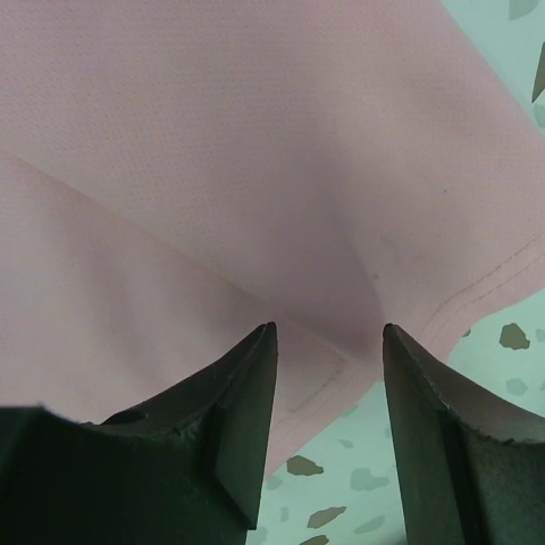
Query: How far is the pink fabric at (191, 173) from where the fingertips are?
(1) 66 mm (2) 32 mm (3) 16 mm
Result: 1
